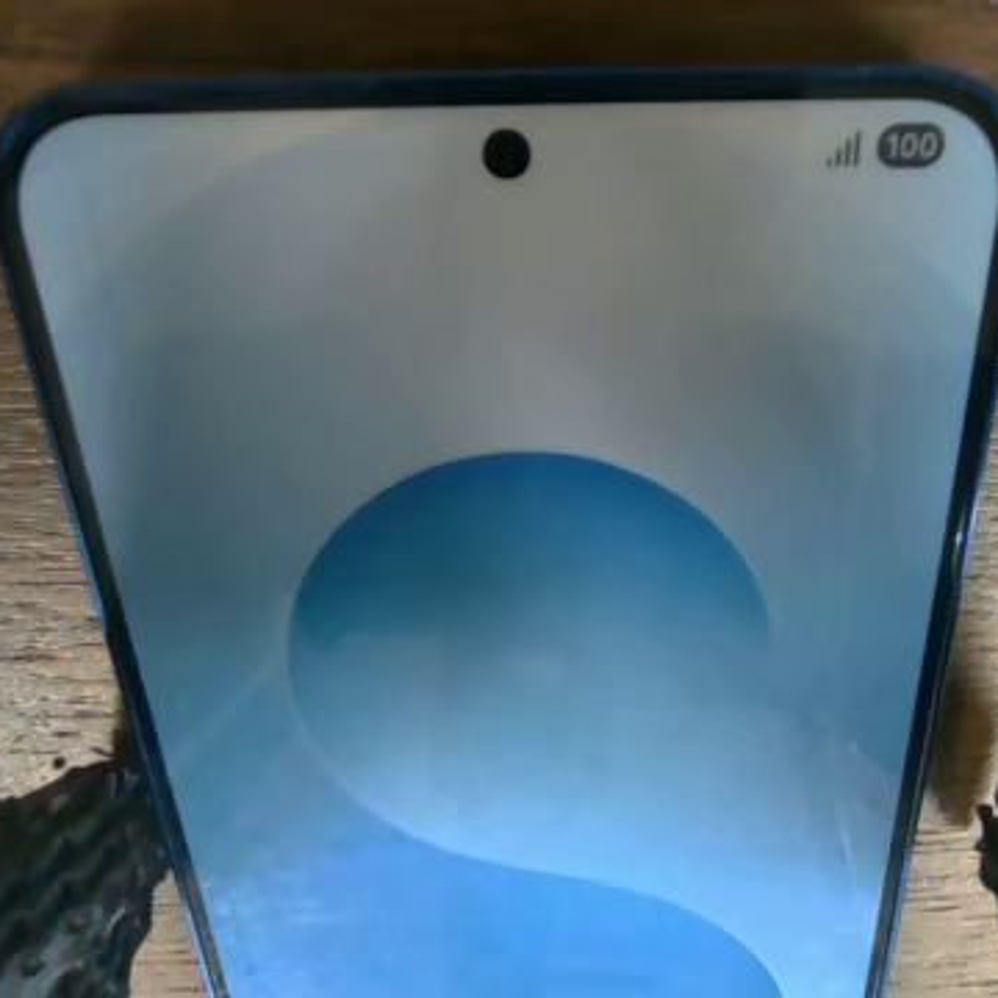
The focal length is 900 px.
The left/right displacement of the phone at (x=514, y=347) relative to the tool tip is 0.5 cm to the left.
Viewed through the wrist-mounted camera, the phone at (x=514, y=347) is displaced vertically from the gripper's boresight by 5.2 cm up.
